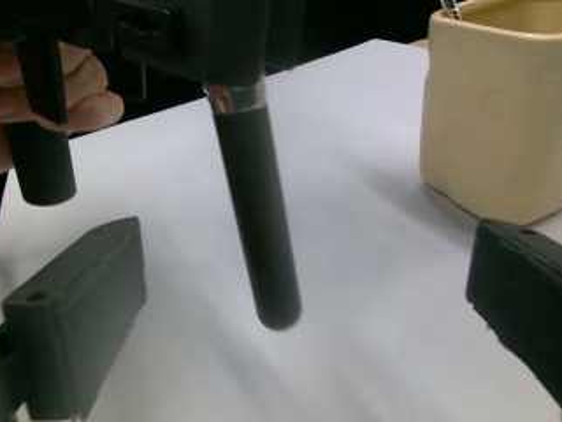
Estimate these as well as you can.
Prompt: Quick one: depth of the cream cup seen at 533,106?
(A) 0.107 metres
(B) 0.171 metres
Response: (B)

Prompt: Tell me the distance from the viewpoint to the spot at 506,34.
(A) 0.500 metres
(B) 0.866 metres
(C) 0.289 metres
(D) 0.167 metres
Response: (D)

Prompt: Depth to the spot at 283,125, please.
(A) 0.223 metres
(B) 0.639 metres
(C) 1.081 metres
(D) 0.378 metres
Response: (D)

